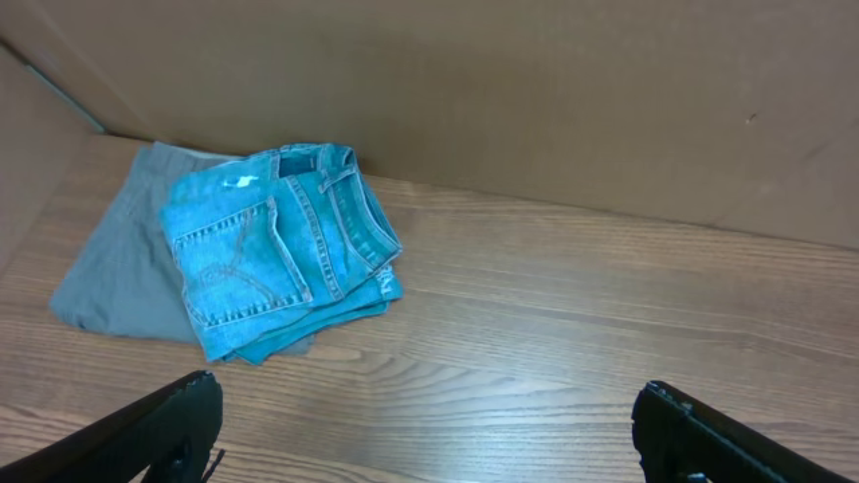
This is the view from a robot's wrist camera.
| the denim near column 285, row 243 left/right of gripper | left |
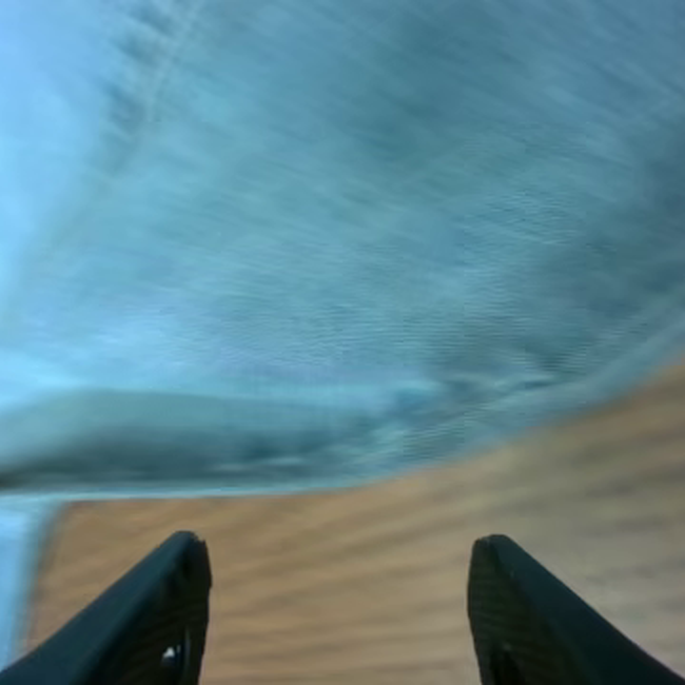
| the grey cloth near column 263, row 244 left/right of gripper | left |
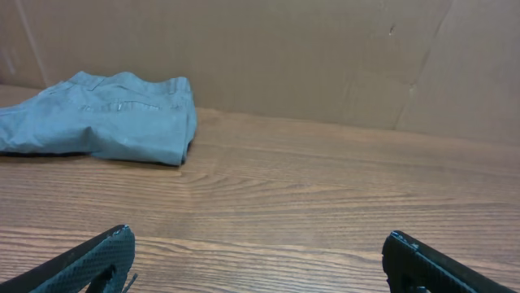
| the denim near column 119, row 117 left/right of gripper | left |
